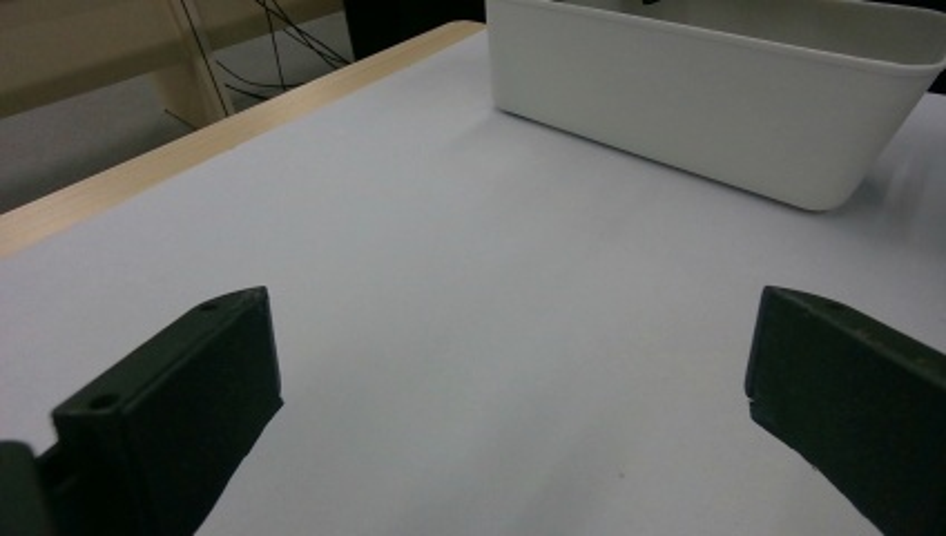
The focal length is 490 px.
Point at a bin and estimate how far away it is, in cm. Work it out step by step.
Position in the image: (717, 101)
Endpoints: (496, 106), (915, 106)
Size in the image = 915 - 496 = 419 px
Physical size ~ 26.1 cm
Depth = focal length * physical size / size in the image = 490 * 26.1 / 419 = 30.5 cm
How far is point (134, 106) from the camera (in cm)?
196.8
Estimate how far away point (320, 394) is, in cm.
21.9
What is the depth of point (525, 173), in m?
0.350
